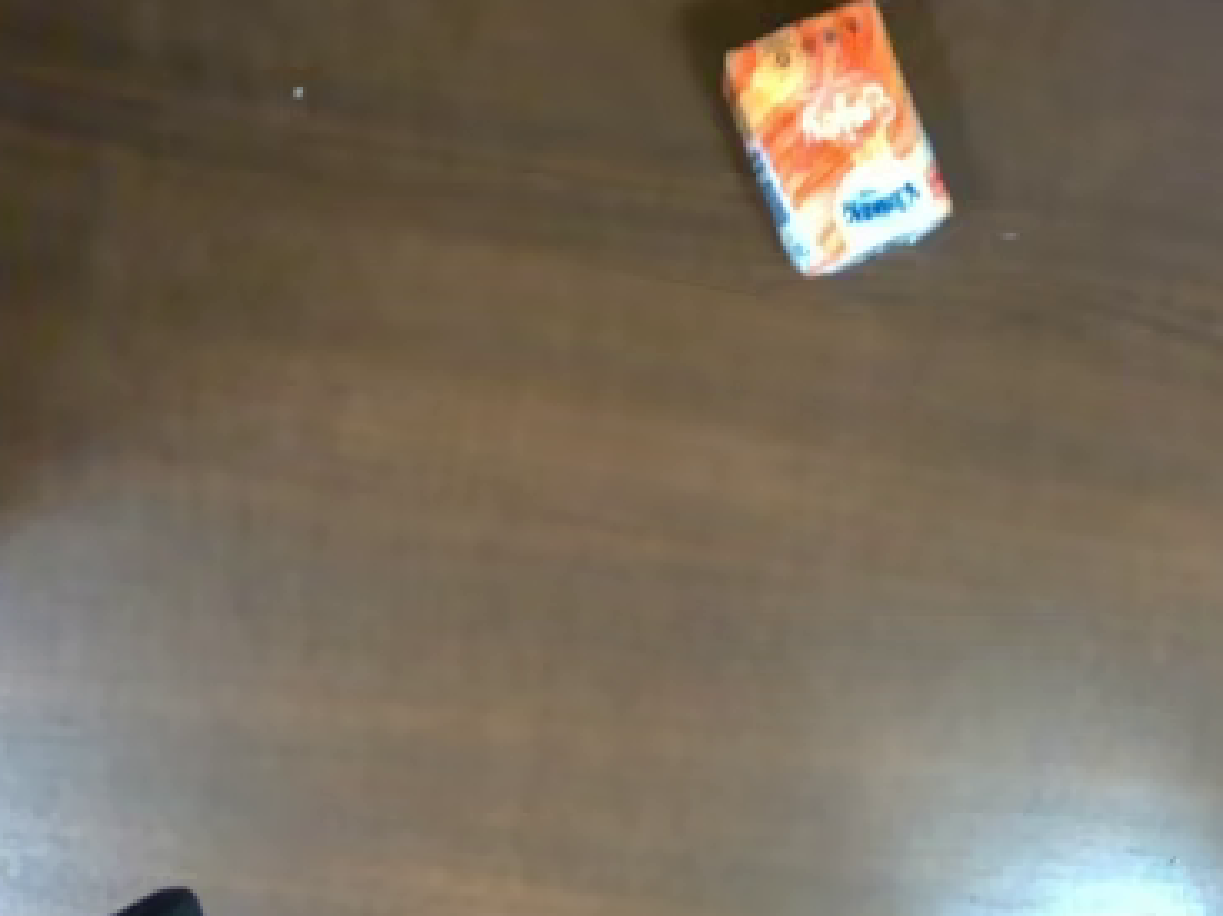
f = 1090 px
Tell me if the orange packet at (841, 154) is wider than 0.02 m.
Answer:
Yes.
